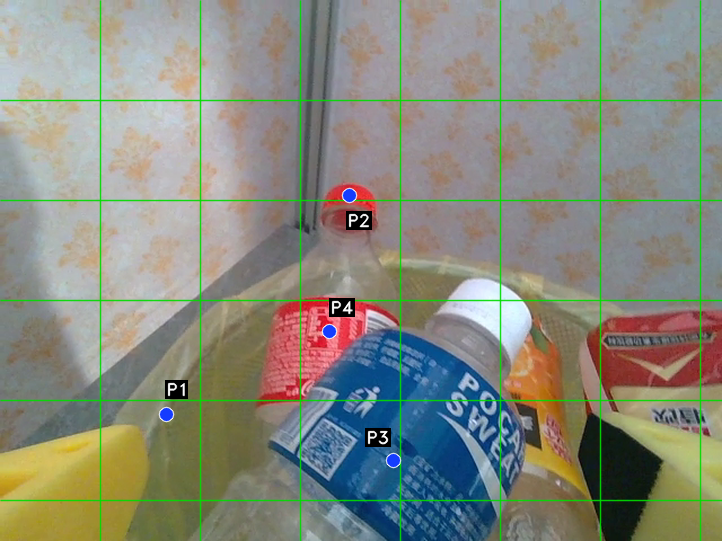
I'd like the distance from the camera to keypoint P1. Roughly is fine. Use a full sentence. From the lens, keypoint P1 is about 172 millimetres away.
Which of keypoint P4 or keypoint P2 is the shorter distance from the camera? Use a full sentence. In this photo, of keypoint P4 and keypoint P2, the one closer to the camera is keypoint P4.
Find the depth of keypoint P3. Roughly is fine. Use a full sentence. Seen from the camera, keypoint P3 lies at a depth of 105 millimetres.
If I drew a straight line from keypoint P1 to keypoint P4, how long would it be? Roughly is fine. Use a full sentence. The distance of keypoint P1 from keypoint P4 is about 71 millimetres.
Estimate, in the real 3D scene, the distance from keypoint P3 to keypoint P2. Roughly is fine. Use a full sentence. The real-world distance between keypoint P3 and keypoint P2 is approximately 163 millimetres.
